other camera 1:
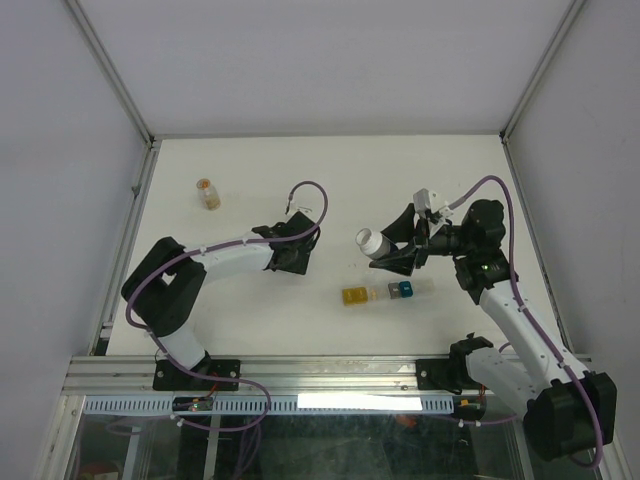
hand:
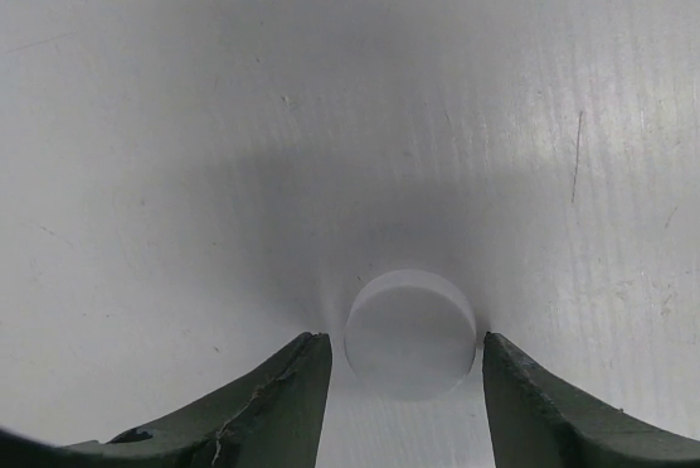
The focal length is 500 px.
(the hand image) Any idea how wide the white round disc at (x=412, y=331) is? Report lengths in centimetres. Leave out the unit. 4
